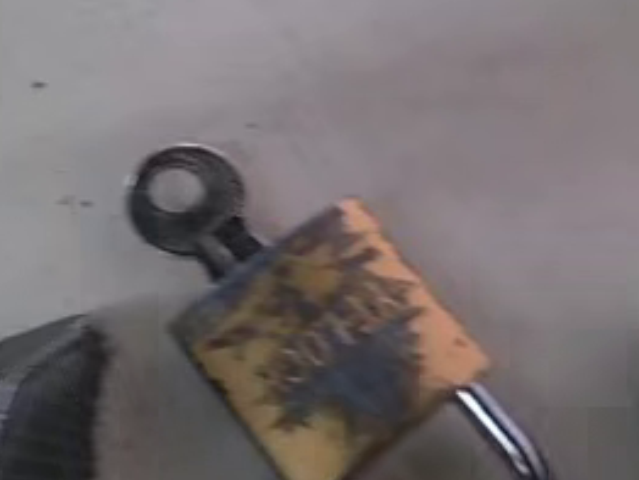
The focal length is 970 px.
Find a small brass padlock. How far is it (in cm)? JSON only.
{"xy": [323, 339], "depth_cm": 9.3}
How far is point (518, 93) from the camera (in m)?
0.113
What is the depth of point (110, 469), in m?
0.101
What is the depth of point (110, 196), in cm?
11.0
